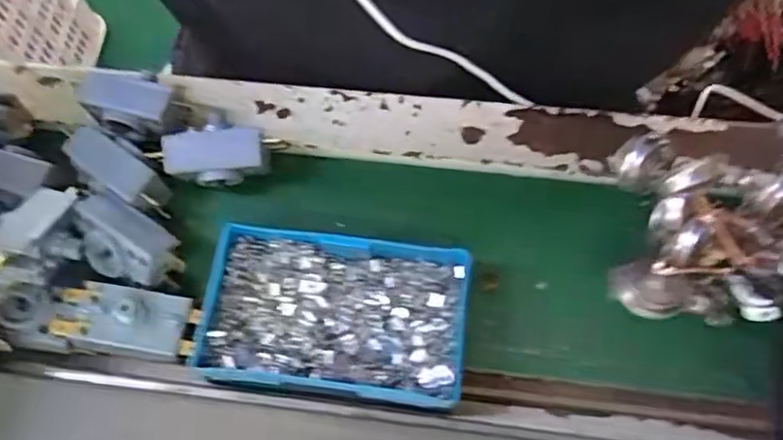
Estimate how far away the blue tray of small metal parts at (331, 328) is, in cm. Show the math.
Opposite edges: (203, 300), (466, 331)
Actual span ≈ 12.1 cm
Span in the image = √((466 - 203)² + (331 - 300)²) = 265 px
Focal length ≈ 640 px
Depth = focal length × actual span / span in the image = 640 × 12.1 / 265 = 29.2 cm
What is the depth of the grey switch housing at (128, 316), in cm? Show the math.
Opposite edges: (54, 307), (185, 328)
Actual span ≈ 6.0 cm
Span in the image = √((185 - 54)² + (328 - 307)²) = 133 px
Depth = focal length × actual span / span in the image = 640 × 6.0 / 133 = 28.9 cm
